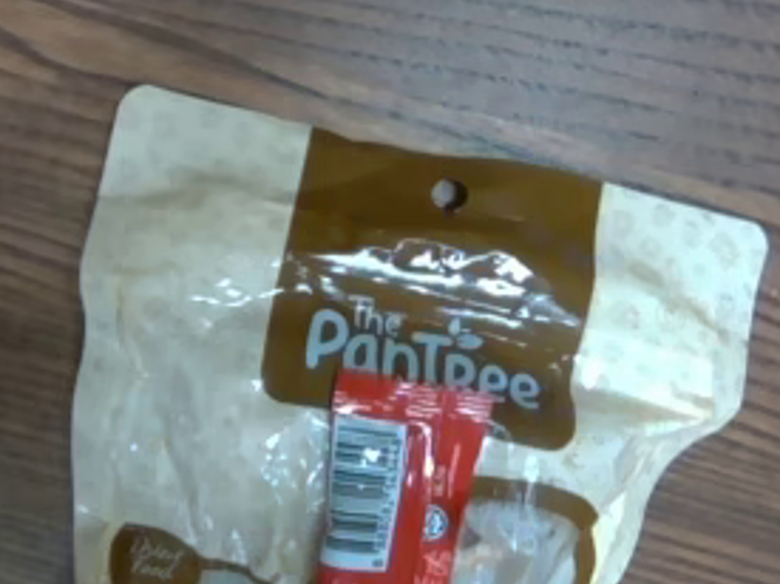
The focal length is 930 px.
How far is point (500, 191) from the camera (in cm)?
20.9
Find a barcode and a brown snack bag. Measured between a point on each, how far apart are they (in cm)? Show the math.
Barcode: pixel (370, 440), depth ≈ 19.5 cm
Brown snack bag: pixel (302, 250), depth ≈ 20.1 cm
Gap across the image ≈ 4.3 cm
Depth gap = 20.1 - 19.5 = 0.6 cm
Total distance = √(gap across the image² + depth gap²) = √(4.3² + 0.6²) = 4.3 cm
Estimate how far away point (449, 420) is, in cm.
19.6
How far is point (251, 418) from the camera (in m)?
0.200
